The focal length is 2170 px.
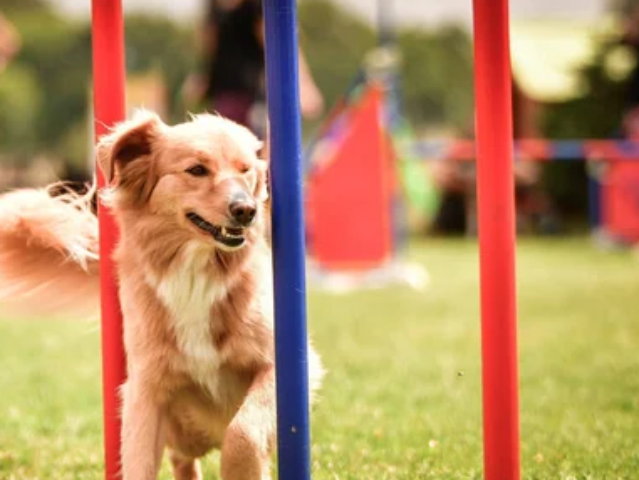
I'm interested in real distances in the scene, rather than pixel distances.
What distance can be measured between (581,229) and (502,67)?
26091 mm

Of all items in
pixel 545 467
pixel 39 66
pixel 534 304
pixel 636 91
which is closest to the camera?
pixel 545 467

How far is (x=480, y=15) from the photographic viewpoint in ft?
14.6

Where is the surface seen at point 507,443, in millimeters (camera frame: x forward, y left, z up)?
(4502, -389, -422)

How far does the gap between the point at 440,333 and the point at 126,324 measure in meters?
7.02

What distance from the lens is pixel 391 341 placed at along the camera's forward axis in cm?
1183

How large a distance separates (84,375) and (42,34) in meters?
37.1

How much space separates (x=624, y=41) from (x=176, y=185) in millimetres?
19074

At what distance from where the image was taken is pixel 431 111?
37.0m

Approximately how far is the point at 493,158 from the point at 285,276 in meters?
0.54

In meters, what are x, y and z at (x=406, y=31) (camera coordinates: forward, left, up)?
(38.33, -1.54, 3.68)

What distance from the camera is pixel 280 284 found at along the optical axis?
471cm

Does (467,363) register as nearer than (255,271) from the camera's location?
No

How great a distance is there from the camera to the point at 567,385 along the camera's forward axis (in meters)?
9.47

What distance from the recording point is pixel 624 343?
11520 mm

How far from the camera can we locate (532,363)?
10.5 meters

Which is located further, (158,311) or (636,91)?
(636,91)

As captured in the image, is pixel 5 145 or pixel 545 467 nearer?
pixel 545 467

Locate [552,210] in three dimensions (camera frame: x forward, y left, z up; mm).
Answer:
(30501, -3265, 411)

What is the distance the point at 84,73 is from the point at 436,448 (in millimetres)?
33455

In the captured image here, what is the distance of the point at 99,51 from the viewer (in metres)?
5.27

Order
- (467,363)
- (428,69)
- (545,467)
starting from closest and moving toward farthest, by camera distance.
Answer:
(545,467), (467,363), (428,69)

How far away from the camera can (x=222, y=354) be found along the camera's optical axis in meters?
5.30
